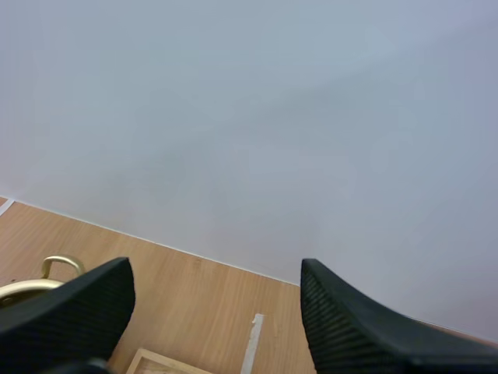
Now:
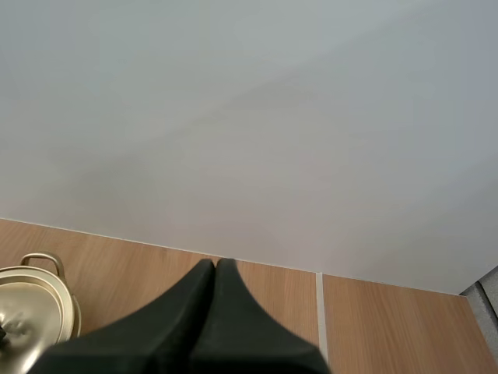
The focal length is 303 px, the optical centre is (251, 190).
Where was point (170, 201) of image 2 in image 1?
[210, 209]
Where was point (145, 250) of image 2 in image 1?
[178, 258]
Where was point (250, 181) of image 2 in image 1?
[309, 198]
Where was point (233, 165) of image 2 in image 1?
[290, 177]
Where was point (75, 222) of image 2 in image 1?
[107, 219]
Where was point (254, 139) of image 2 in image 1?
[322, 148]
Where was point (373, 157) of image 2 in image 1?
[485, 184]
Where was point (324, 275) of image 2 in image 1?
hidden
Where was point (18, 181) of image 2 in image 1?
[50, 172]
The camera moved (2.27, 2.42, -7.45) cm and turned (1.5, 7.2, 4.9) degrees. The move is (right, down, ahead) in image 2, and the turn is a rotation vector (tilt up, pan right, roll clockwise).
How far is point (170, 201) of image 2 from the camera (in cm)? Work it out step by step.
Match in image 1: (210, 209)
Lens distortion: small
Corrected for the turn = (210, 209) rotated by (-1.5, -7.2, -4.9) degrees = (172, 223)
Parallax in y = 223 - 201 = 22 px
Pixels from centre = 223 - 190 = 33 px
Depth = (focal length × move down - pixels from centre × move ahead) / parallax = (303 × 2.42 - 33 × (-7.45)) / 22 = (733.26 - (-245.85)) / 22 = 979.11 / 22 = 44.5 cm
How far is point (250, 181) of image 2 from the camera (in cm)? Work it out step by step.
Match in image 1: (309, 198)
Lens distortion: small
Corrected for the turn = (309, 198) rotated by (-1.5, -7.2, -4.9) degrees = (271, 202)
Parallax in x = 271 - 250 = 21 px
Pixels from centre = 271 - 251 = 20 px
Depth = (focal length × move right - pixels from centre × move ahead) / parallax = (303 × 2.27 - 20 × (-7.45)) / 21 = (687.81 - (-149)) / 21 = 836.81 / 21 = 39.8 cm
